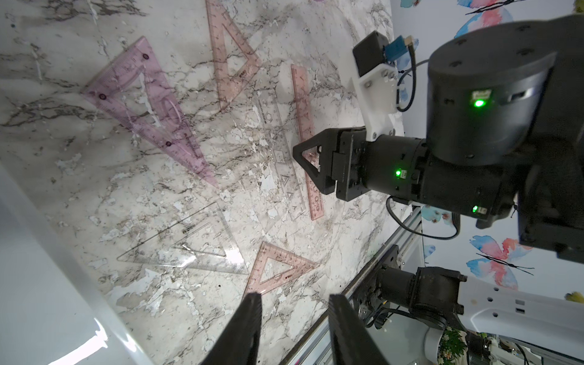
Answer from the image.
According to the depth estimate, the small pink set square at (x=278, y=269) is 267 mm from the camera.
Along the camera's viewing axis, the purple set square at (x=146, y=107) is 175 mm out.
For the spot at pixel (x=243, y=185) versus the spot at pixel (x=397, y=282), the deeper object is the spot at pixel (x=397, y=282).
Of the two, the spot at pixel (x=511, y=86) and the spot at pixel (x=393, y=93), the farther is the spot at pixel (x=393, y=93).
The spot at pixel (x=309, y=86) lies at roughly 312 mm from the camera.
